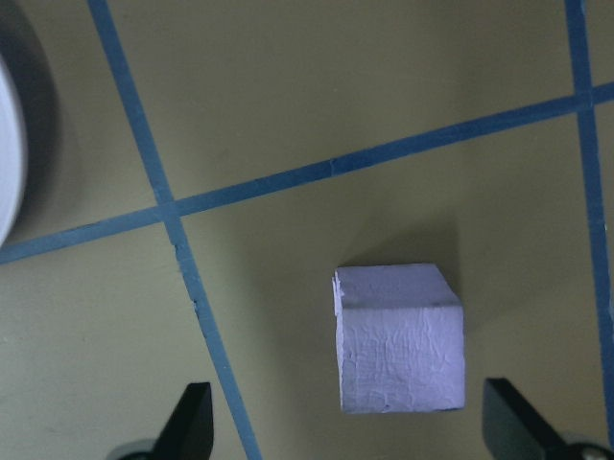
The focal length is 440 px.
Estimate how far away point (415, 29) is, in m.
0.232
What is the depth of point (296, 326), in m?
0.275
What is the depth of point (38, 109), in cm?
24.2
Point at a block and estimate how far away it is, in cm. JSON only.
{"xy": [399, 338], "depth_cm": 21.2}
